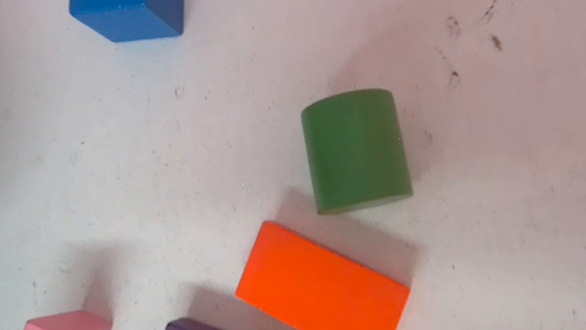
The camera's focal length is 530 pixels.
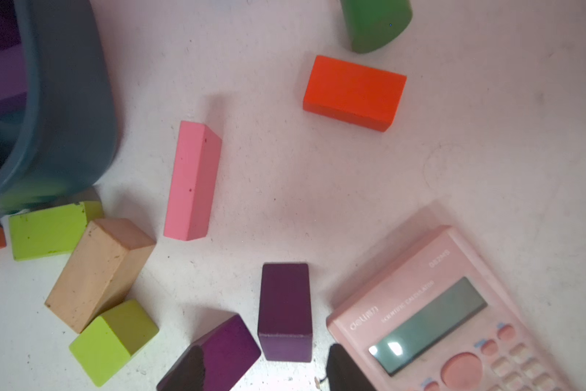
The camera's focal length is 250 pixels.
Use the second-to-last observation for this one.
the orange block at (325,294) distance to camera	16.6 cm
